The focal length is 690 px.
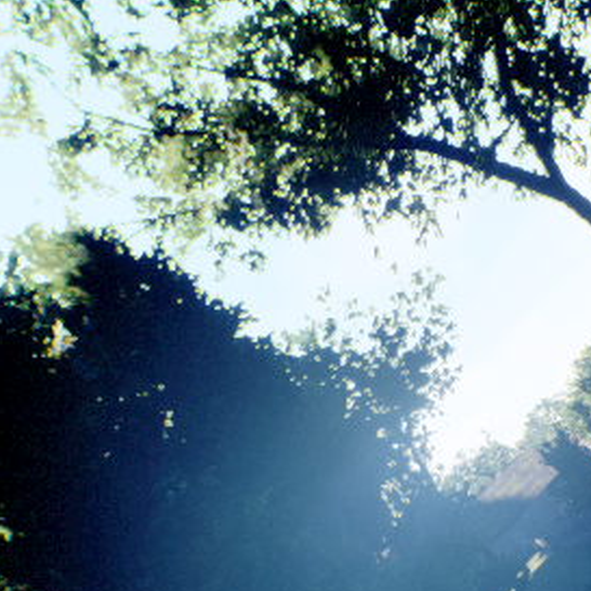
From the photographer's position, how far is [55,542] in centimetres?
1349

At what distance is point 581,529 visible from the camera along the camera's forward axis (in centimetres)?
2887

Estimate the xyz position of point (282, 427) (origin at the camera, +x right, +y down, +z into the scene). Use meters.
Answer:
(-0.45, 5.16, 26.78)

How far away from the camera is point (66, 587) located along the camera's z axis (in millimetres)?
11273

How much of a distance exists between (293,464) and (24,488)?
14.4m

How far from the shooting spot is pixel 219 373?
27582 mm

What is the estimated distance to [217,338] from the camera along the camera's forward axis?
2756cm

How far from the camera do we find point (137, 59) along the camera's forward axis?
1011 inches

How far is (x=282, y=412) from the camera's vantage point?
93.0ft

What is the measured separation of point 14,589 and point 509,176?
19.0 m

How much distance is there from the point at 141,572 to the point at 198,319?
18417 mm

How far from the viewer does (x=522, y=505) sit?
6071 centimetres

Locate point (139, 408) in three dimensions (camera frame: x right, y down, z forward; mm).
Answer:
(-3047, 2394, 14807)

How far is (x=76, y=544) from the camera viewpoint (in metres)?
12.8

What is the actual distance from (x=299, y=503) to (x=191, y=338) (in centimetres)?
740

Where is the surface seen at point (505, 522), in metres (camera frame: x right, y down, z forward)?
(19.48, 21.32, 60.40)
